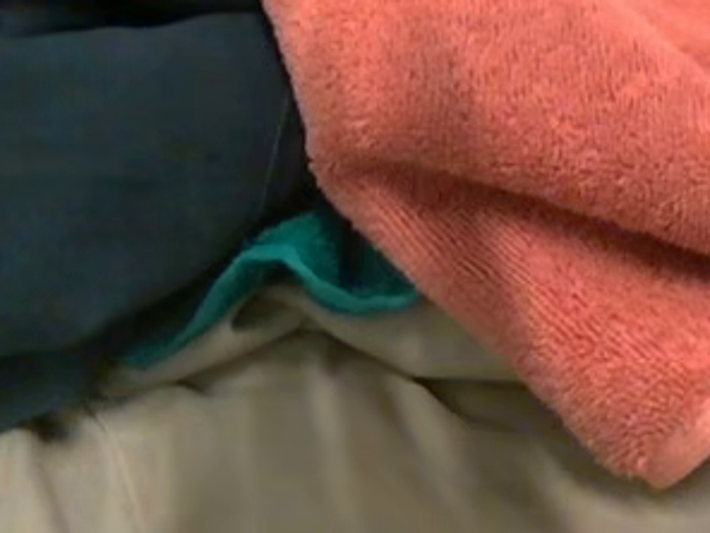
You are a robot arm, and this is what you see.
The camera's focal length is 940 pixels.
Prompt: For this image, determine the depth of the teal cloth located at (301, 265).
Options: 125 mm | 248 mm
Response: 248 mm

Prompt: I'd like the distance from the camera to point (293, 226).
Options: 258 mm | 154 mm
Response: 258 mm

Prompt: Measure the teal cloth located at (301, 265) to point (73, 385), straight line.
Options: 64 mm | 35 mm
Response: 64 mm

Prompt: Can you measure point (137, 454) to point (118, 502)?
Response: 14 mm.

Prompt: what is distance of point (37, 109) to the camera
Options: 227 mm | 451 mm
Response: 227 mm

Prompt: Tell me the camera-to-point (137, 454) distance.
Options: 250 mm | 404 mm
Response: 250 mm

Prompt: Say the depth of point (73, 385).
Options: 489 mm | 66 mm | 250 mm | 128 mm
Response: 250 mm

